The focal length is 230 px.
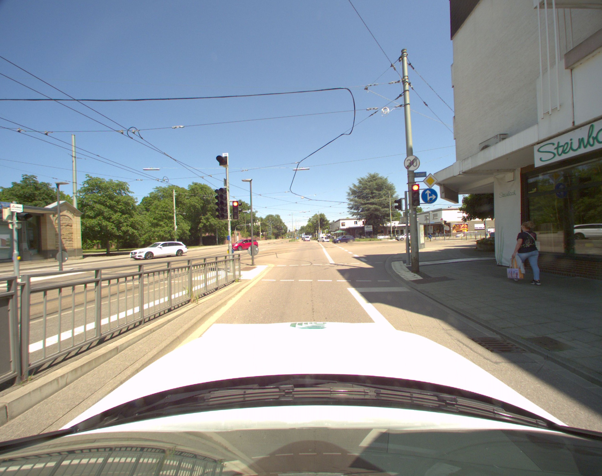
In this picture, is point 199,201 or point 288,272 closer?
point 288,272

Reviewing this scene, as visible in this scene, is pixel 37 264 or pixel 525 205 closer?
pixel 525 205

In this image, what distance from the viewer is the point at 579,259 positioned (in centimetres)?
589

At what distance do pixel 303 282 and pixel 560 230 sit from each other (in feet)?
26.0

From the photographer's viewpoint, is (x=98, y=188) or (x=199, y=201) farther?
(x=199, y=201)

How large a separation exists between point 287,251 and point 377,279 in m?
15.7

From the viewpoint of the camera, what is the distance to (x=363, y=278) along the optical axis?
824 cm

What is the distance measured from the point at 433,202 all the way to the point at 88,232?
3226 centimetres

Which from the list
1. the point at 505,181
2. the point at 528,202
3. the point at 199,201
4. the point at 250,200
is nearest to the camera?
the point at 528,202

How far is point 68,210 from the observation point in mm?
21011

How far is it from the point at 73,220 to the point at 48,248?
3359mm

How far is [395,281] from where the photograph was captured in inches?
295

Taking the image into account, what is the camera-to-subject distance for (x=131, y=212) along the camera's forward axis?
2787cm

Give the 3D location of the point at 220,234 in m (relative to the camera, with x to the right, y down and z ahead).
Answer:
(-21.79, -0.48, 57.59)

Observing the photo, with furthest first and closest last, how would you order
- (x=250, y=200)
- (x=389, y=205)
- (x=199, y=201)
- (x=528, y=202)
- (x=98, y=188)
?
(x=389, y=205) → (x=199, y=201) → (x=98, y=188) → (x=250, y=200) → (x=528, y=202)

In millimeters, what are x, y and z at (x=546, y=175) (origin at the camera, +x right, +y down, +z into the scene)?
(7903, -1966, 7374)

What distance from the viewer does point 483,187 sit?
375 inches

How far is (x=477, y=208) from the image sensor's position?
1468 centimetres

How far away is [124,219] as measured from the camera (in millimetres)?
26763

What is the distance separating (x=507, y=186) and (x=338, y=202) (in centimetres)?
2048

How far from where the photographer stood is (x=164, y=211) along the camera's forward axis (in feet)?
129

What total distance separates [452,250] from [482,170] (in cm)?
950

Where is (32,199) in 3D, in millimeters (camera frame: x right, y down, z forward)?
(-33024, -4381, 27241)
